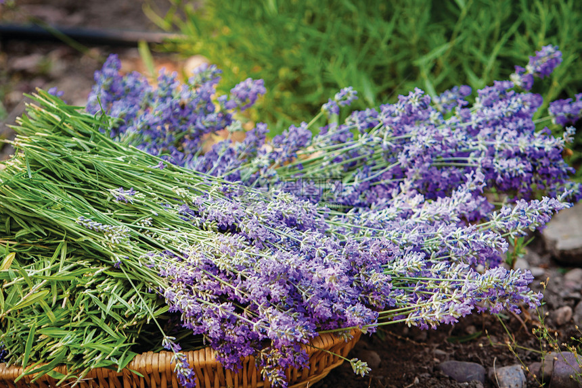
Query: More than 30 centimetres between the camera and the green leaf at [29, 345]? (yes/no)
Result: Yes
Query: What's the camera's distance to the purple lavender flower at [537, 67]? Use a full sentence.
Result: The distance from the camera to the purple lavender flower at [537, 67] comes out to 66.9 centimetres.
Query: depth from camera for the lavender bunch at [412, 146]
Use a full sentence.
Result: Measured from the camera, the lavender bunch at [412, 146] is 62.8 centimetres away.
Query: Where along the depth axis is the surface at [273, 238], counting from the camera? Use a full sentence.
Result: From where the picture was taken, the surface at [273, 238] is about 56.5 centimetres away.
Query: The green leaf at [29, 345] is how far from the surface at [273, 238]? Use a full sentence.
Result: In the real scene, the surface at [273, 238] and the green leaf at [29, 345] are separated by 20.2 centimetres, point to point.
Query: Give me the range from the camera to the rock on ground at [463, 371]. Use a full sentence.
Result: By my estimate, the rock on ground at [463, 371] is 62.6 centimetres from the camera.
Query: Tell me if the surface at [118, 270] is nearer to the camera than 30 centimetres. (yes/no)
Result: No
